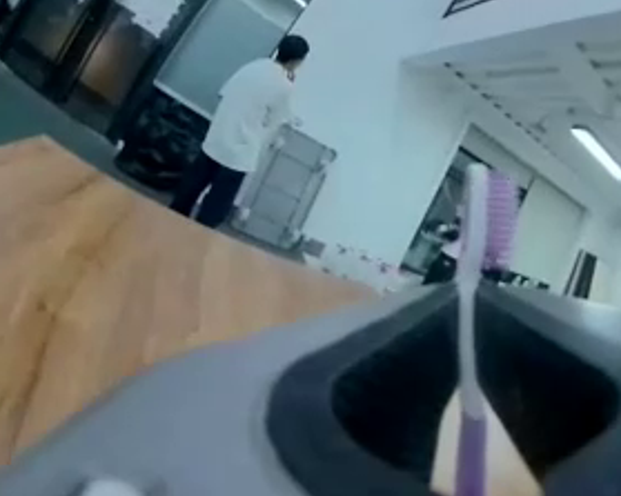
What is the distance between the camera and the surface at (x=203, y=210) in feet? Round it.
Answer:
6 ft
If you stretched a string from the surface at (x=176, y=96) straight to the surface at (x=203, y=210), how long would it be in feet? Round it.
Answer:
5 ft
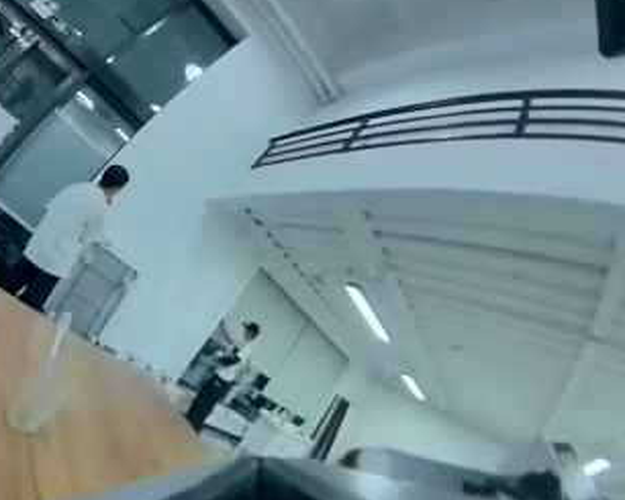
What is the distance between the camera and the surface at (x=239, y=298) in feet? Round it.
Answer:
12 ft
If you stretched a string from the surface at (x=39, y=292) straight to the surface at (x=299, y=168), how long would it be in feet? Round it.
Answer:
7 ft
